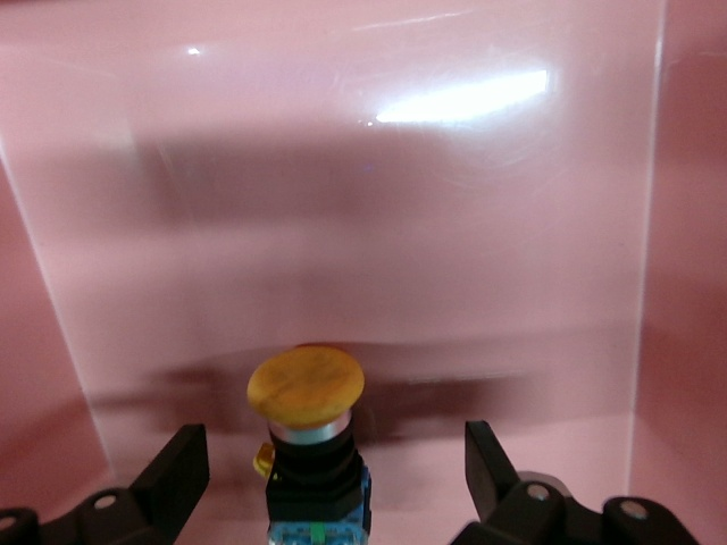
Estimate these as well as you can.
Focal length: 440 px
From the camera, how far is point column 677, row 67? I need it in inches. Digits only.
4.9
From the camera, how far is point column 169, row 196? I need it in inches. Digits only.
5.9
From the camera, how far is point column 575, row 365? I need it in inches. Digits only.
6.3
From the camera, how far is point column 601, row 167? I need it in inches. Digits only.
5.5
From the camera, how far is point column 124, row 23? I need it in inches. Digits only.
5.2
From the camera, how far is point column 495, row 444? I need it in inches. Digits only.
5.2
